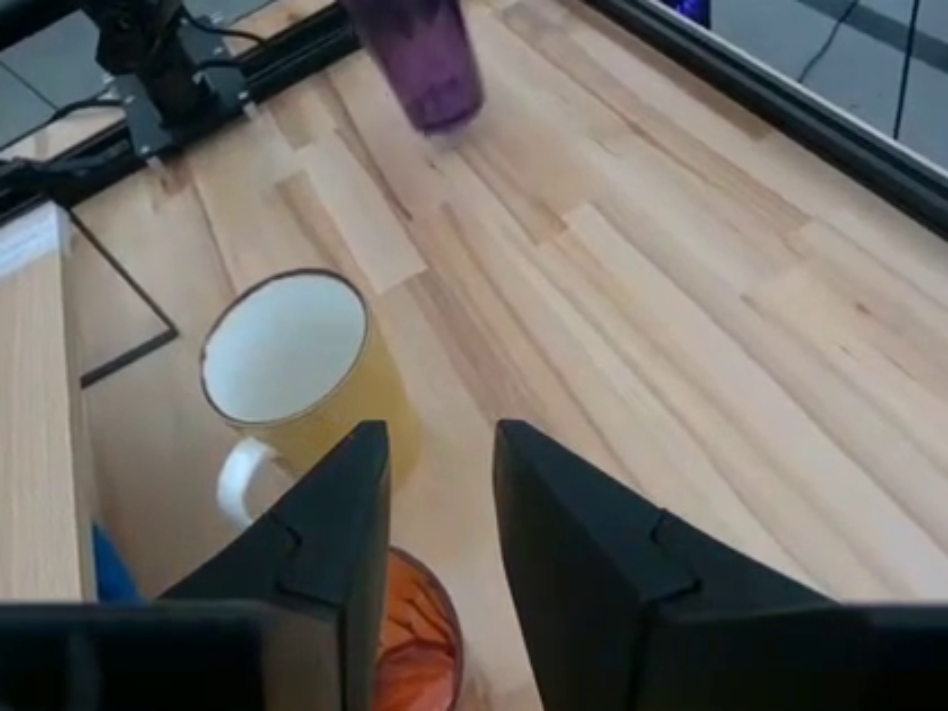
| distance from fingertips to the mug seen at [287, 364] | 27.1 cm |
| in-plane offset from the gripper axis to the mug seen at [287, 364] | left by 6.1 cm, down by 9.5 cm |
